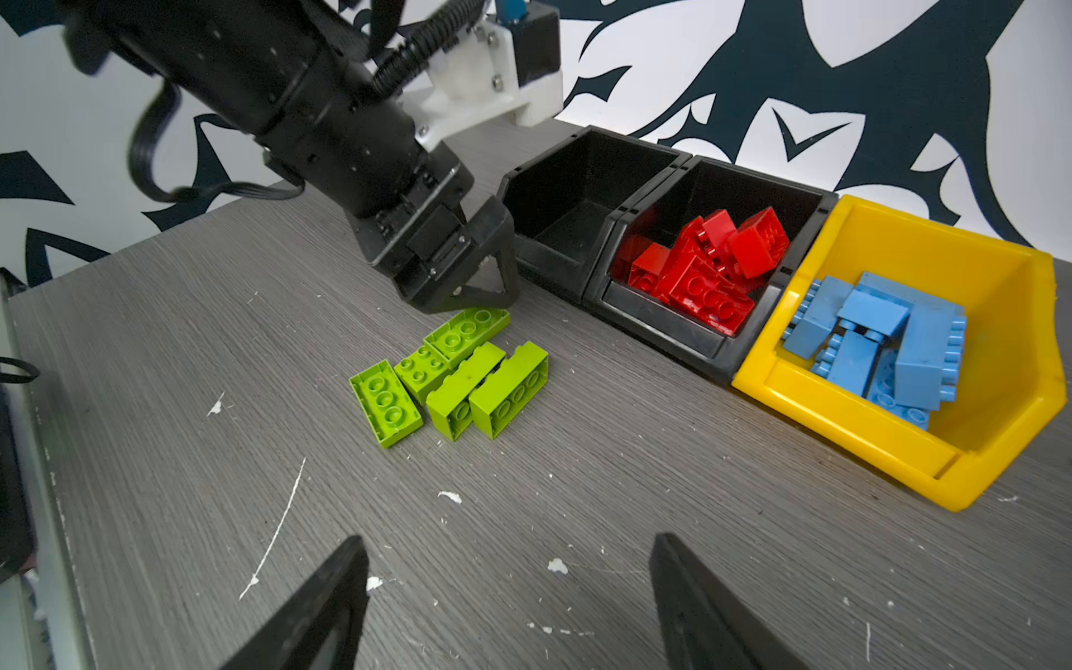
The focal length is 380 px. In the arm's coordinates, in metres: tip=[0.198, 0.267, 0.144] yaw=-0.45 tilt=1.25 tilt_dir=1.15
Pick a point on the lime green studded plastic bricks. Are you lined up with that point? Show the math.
Lime green studded plastic bricks: at (455, 381)
Where the gripper would land if lowered vertically: (532, 645)
Gap right in the picture: about -0.046 m
Gap up in the picture: about 0.134 m
Picture right, in the arm's axes = (cos(yaw), sin(yaw)) = (cos(-0.45), sin(-0.45)) = (0.900, -0.435)
Picture up, in the arm's axes = (-sin(yaw), cos(yaw)) = (0.435, 0.900)
Move = gap right * picture right + gap up * picture up = -0.046 * (0.900, -0.435) + 0.134 * (0.435, 0.900) = (0.017, 0.141) m
New position = tip + move = (0.198, 0.267) + (0.017, 0.141) = (0.215, 0.408) m
Length of the move = sqrt(0.017^2 + 0.141^2) = 0.142 m
Lined up (within 0.02 m)? 0.142 >= 0.02, so no
